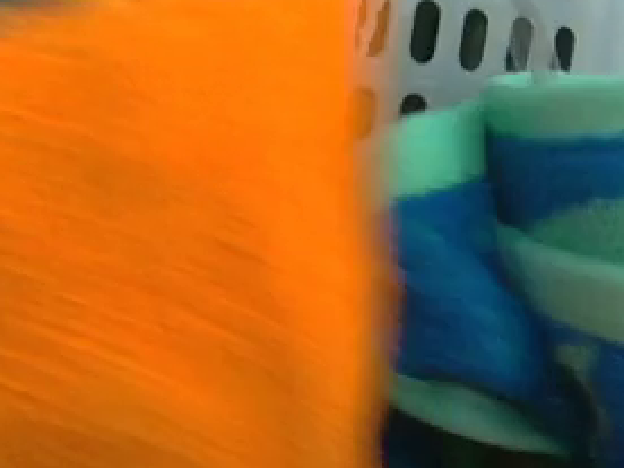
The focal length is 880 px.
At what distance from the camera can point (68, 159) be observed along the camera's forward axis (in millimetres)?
79

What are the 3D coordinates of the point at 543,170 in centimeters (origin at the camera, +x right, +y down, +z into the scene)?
(2.8, -0.7, 11.0)

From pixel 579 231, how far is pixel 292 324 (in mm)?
41

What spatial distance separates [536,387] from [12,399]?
67 millimetres

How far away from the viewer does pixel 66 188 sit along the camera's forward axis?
0.256ft

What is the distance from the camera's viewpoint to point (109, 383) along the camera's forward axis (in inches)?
2.92

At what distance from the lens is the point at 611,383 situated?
101mm

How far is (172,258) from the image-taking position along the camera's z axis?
80mm

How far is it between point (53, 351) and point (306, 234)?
2.6 centimetres

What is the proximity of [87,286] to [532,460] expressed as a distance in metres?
0.07

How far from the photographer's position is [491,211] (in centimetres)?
12.0

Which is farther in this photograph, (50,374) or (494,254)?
(494,254)

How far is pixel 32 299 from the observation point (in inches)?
2.92

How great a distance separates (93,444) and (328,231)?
3.0 cm

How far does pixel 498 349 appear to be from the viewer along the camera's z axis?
4.45 inches

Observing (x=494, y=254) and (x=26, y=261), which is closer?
(x=26, y=261)

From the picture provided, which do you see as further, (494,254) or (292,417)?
(494,254)

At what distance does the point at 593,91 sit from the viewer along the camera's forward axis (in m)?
0.10

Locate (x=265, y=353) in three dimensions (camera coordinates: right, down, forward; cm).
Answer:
(-0.4, 1.1, 8.1)

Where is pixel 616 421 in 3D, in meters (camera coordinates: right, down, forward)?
(0.035, 0.022, 0.101)
